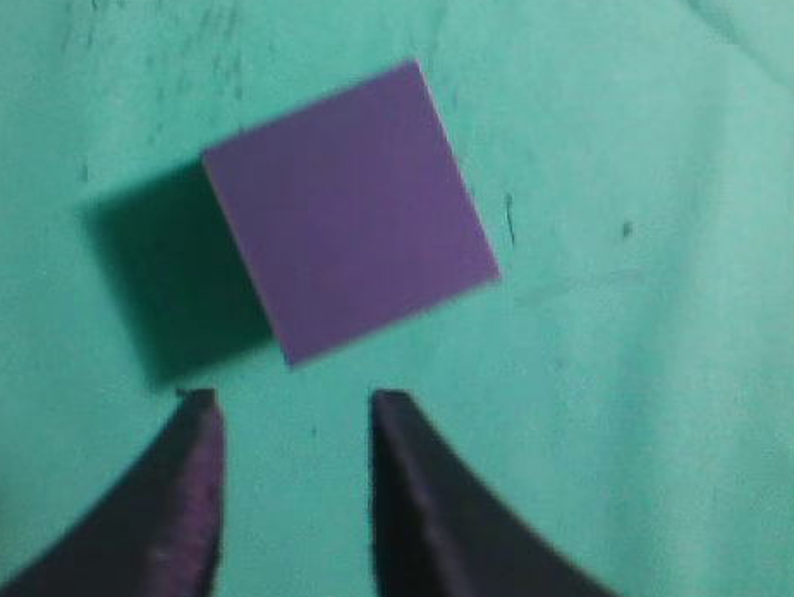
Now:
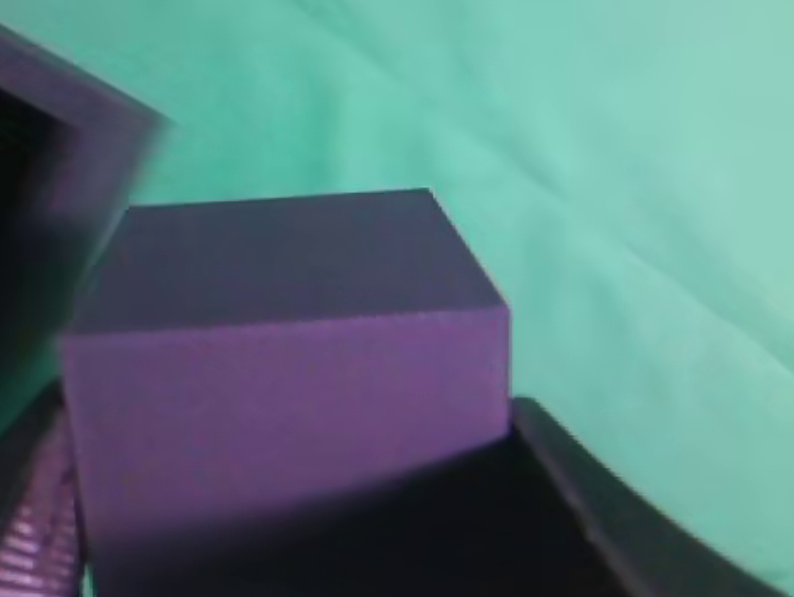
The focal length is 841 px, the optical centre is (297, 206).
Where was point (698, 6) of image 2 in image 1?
out of view
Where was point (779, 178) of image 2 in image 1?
out of view
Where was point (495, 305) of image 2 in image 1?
moved
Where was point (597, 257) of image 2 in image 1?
out of view
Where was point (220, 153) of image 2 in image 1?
out of view
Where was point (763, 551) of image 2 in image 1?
[657, 219]
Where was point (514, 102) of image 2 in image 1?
out of view
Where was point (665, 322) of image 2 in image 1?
out of view
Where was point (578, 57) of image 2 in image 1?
out of view
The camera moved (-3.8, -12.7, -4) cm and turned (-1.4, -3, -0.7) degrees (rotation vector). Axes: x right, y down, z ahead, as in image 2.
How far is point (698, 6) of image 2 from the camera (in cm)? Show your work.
Match in image 1: out of view, so can't triangulate
Depth by eye ~ 29.8 cm
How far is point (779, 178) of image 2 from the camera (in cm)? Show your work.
Match in image 1: out of view, so can't triangulate
Depth by eye ~ 30.2 cm
